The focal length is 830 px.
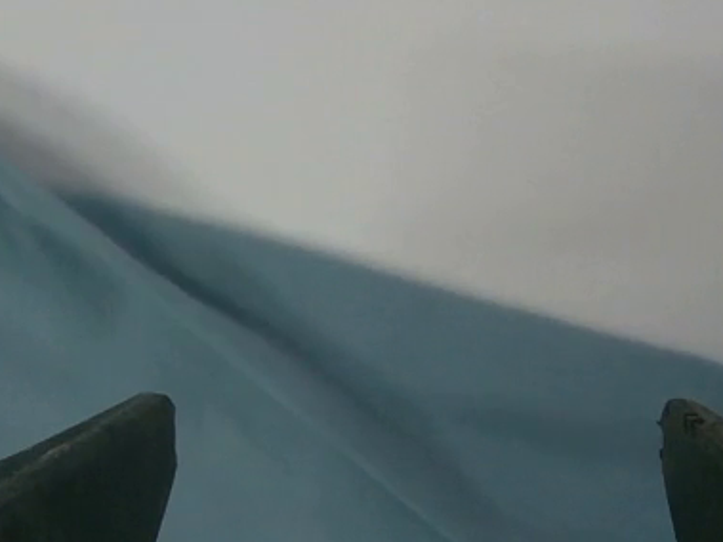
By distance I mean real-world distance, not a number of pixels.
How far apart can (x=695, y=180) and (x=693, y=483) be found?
135 mm

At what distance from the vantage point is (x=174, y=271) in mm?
248

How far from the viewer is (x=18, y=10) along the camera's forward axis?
0.858ft

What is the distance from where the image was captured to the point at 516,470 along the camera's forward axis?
23.2cm

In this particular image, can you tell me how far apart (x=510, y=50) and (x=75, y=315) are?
0.490ft

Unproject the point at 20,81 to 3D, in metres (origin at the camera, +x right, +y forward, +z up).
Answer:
(-0.100, 0.259, 0.056)

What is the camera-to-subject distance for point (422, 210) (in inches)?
9.54

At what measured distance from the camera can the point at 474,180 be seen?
241 mm

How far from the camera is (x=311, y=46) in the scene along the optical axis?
25.1 cm

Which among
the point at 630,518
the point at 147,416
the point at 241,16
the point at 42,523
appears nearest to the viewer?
the point at 42,523

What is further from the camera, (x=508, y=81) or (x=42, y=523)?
(x=508, y=81)

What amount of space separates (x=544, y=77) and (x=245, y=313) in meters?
0.112

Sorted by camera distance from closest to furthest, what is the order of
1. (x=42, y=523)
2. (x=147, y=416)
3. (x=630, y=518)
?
(x=42, y=523) → (x=147, y=416) → (x=630, y=518)

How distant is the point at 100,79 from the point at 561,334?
0.156 metres

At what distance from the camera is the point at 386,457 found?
0.775 feet

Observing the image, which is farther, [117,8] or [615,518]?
[117,8]

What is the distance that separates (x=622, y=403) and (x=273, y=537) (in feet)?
0.352

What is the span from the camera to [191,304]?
0.247 meters

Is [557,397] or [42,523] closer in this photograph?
[42,523]

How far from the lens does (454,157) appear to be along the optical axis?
0.243 metres

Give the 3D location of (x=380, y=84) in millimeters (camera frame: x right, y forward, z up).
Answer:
(6, 247, 55)

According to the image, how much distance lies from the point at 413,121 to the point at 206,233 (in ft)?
0.225

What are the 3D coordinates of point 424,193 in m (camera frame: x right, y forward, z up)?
(0.019, 0.243, 0.022)
